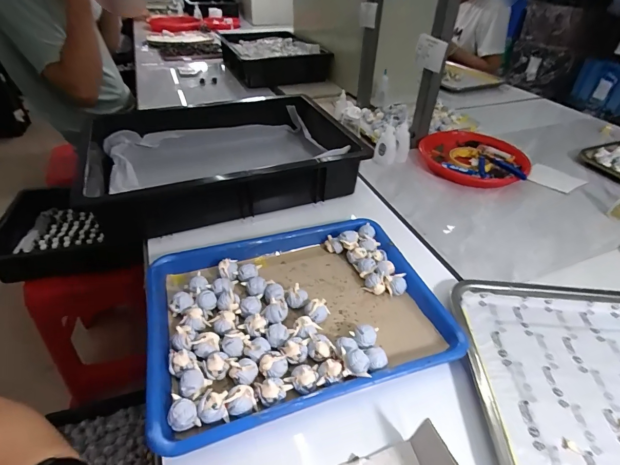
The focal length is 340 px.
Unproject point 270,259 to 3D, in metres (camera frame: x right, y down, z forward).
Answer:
(-0.058, 0.039, 0.499)

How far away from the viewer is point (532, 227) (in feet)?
1.883

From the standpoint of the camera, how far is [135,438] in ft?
3.321

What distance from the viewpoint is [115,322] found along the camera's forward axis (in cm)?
145.9

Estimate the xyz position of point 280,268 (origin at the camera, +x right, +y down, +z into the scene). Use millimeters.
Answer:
(-42, 51, 489)

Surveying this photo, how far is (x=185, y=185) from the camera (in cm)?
50.0

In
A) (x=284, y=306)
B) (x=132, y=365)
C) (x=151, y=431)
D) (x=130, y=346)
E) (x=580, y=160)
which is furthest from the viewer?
(x=130, y=346)

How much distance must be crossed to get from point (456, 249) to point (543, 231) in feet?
0.542

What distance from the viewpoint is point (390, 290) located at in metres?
0.443

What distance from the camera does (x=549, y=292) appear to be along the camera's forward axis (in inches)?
17.12

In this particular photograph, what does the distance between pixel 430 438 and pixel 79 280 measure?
3.271 feet

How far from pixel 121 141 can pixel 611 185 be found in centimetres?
102.5

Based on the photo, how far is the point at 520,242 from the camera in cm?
54.6

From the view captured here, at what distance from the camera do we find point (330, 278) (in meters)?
0.472

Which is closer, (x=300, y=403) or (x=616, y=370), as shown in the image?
(x=300, y=403)

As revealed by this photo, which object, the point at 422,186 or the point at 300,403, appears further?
the point at 422,186

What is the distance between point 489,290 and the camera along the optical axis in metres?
0.443

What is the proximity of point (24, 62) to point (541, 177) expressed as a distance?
57.13 inches

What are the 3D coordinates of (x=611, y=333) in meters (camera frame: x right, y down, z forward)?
(0.359, 0.121, 0.411)

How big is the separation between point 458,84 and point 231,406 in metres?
1.223

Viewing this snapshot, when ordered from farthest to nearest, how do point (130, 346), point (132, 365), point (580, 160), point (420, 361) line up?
1. point (130, 346)
2. point (132, 365)
3. point (580, 160)
4. point (420, 361)

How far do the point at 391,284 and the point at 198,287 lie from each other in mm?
242

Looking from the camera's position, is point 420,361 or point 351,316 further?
point 351,316
